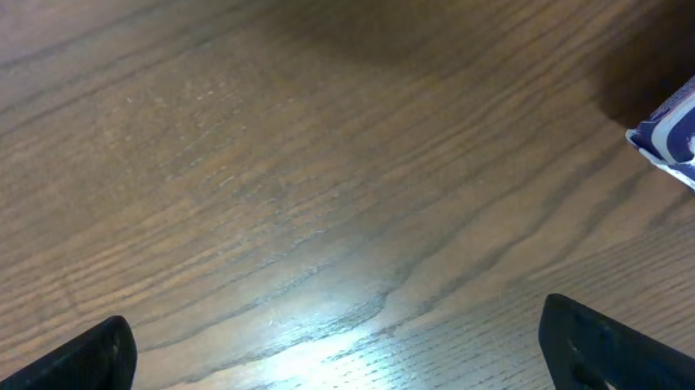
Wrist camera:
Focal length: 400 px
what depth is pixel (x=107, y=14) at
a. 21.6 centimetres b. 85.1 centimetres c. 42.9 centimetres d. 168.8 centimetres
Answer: a
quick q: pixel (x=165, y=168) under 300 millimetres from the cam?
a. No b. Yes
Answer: b
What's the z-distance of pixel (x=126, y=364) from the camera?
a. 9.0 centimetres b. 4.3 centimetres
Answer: a
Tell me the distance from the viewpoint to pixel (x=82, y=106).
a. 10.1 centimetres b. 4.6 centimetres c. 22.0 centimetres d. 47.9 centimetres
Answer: c
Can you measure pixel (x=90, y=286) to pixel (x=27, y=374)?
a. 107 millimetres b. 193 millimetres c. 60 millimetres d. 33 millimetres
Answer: b
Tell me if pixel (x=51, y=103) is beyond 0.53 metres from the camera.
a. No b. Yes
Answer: a
